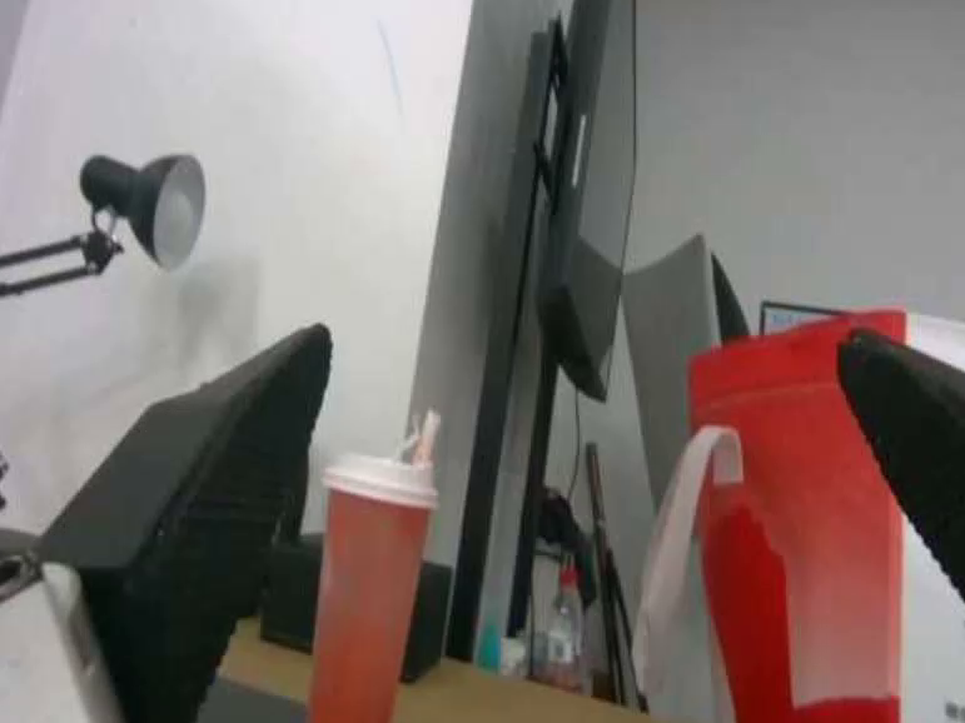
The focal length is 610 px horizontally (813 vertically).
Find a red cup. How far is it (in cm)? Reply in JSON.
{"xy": [364, 602], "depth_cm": 42.4}
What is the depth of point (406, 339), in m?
0.907
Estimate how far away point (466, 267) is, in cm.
106.2
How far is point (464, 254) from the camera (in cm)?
104.6
